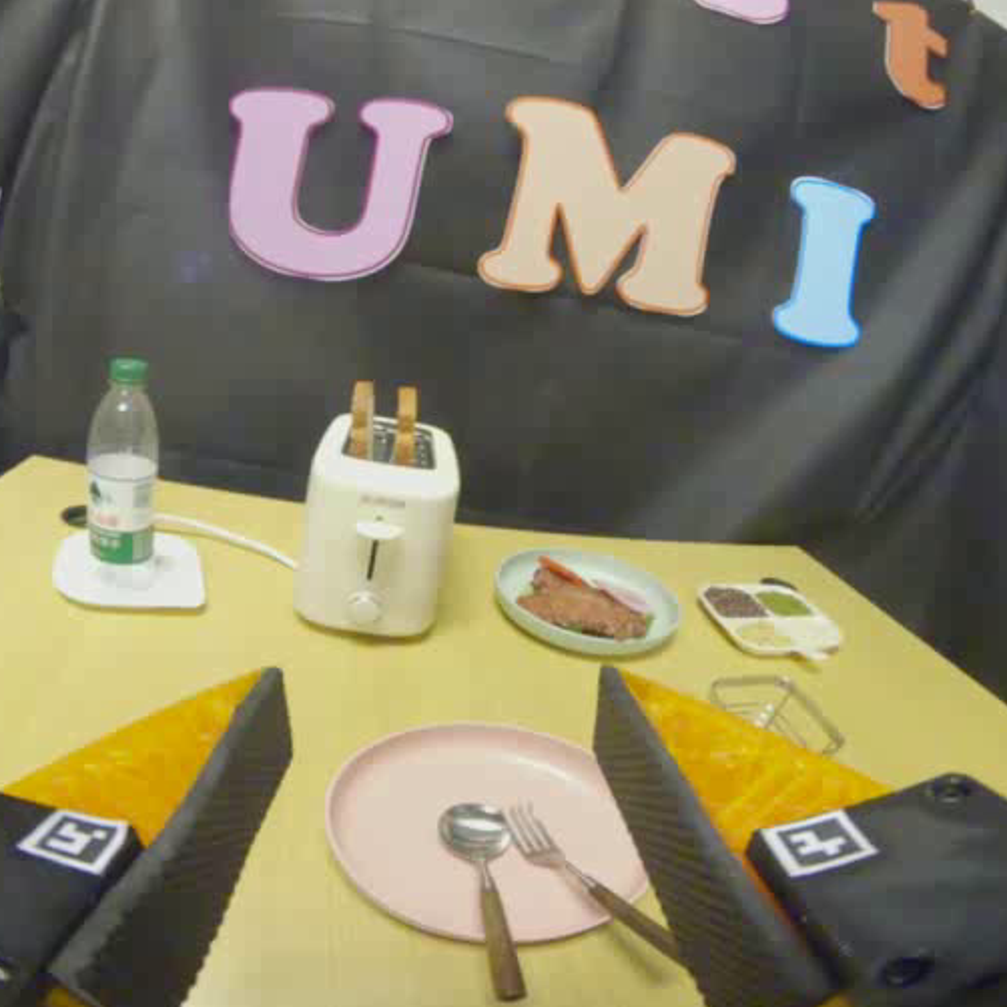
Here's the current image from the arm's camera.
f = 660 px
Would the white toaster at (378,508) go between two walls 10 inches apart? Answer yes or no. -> Yes
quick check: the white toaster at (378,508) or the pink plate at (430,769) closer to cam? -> The pink plate is closer.
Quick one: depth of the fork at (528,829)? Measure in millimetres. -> I'd say 341 millimetres.
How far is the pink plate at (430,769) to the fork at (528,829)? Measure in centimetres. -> About 8.2 centimetres, straight-line.
